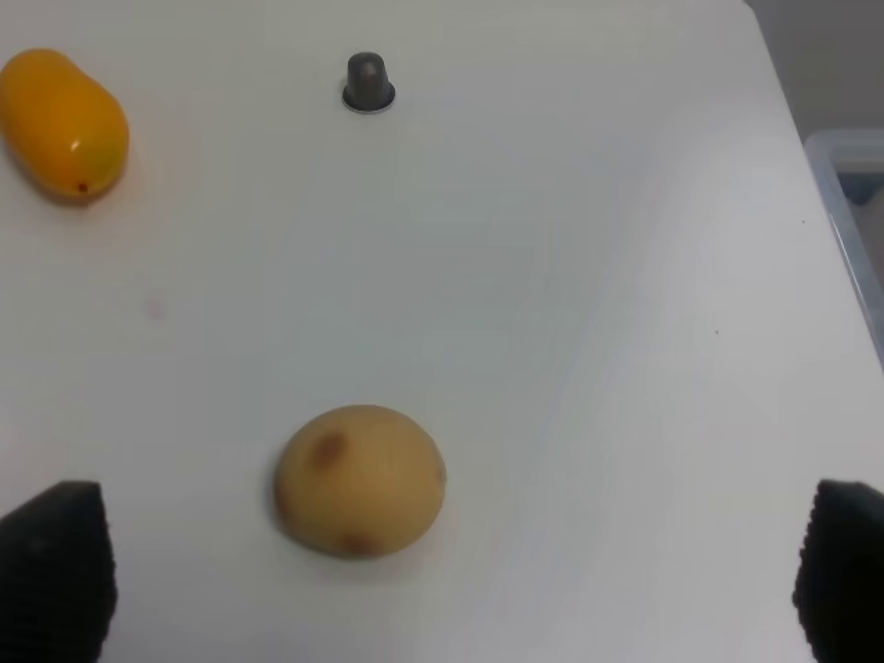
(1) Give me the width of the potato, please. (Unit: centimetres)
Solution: 7.6
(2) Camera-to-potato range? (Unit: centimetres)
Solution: 34.8
